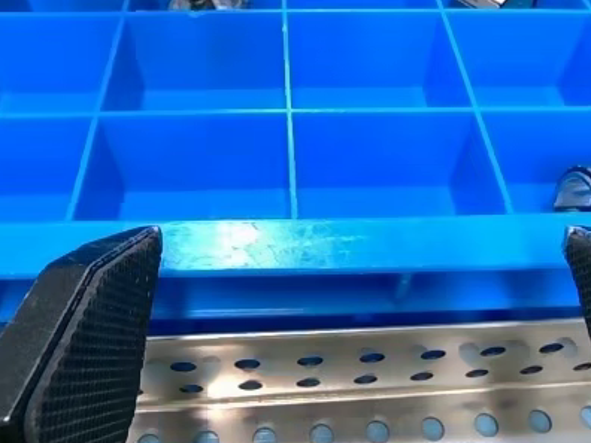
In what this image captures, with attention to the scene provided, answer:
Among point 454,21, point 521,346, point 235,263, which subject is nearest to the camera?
point 235,263

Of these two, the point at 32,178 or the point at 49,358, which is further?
the point at 32,178

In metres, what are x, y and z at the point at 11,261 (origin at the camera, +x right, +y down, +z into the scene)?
(-0.052, 0.007, 0.108)

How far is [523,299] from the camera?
0.429ft

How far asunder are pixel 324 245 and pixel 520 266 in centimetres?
3.8

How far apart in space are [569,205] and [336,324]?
3.16 inches

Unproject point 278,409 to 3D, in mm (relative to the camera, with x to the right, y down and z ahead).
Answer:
(-4, 48, 154)

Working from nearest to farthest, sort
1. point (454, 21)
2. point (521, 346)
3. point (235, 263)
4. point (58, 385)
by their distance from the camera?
point (58, 385) < point (235, 263) < point (521, 346) < point (454, 21)

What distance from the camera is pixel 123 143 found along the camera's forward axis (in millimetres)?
166

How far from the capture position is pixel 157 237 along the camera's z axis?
9.7 centimetres

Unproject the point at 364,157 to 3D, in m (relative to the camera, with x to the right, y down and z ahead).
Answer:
(0.021, -0.019, 0.174)

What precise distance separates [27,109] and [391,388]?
150mm

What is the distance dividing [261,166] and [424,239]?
2.85 inches

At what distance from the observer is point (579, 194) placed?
0.161 m

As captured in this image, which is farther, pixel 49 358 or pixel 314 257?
pixel 314 257

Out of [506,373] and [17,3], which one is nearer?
[506,373]

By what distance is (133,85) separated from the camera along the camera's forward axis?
19.6 cm

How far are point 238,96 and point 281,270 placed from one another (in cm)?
11.2

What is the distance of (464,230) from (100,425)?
0.248 ft

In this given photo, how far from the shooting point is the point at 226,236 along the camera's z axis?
4.50 inches

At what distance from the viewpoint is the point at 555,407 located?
16.1 centimetres

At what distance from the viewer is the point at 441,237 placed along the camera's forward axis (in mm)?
116

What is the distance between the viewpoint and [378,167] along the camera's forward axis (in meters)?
0.178
